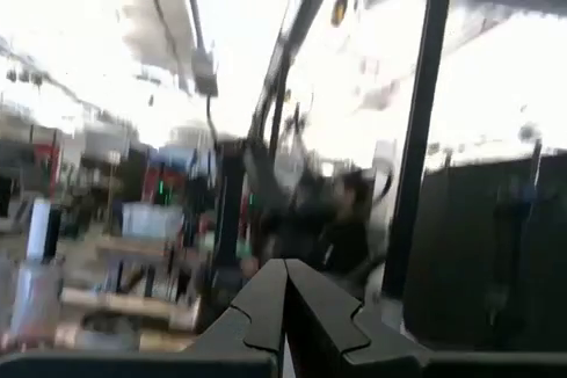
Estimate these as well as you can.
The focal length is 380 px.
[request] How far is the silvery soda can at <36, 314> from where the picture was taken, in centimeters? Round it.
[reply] It's roughly 51 centimeters from the lens.
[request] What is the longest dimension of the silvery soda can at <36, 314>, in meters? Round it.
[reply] It comes to about 0.10 meters.
